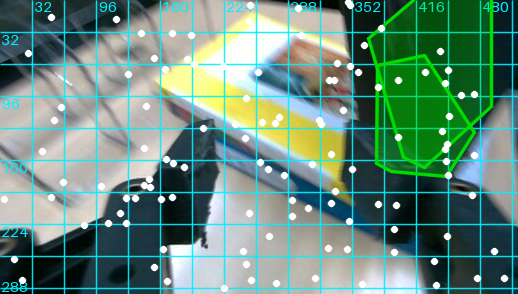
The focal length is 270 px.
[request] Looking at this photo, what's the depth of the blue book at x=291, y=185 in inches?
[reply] 9.0
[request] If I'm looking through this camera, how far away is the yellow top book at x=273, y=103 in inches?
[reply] 9.1
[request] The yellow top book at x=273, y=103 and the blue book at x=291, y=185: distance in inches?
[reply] 2.8
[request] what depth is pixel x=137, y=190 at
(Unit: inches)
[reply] 2.9
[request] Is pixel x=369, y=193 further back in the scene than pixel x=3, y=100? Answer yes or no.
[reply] No
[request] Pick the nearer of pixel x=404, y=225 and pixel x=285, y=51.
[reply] pixel x=404, y=225
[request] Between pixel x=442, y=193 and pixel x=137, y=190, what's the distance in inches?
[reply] 3.2
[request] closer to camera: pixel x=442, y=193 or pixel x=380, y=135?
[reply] pixel x=442, y=193
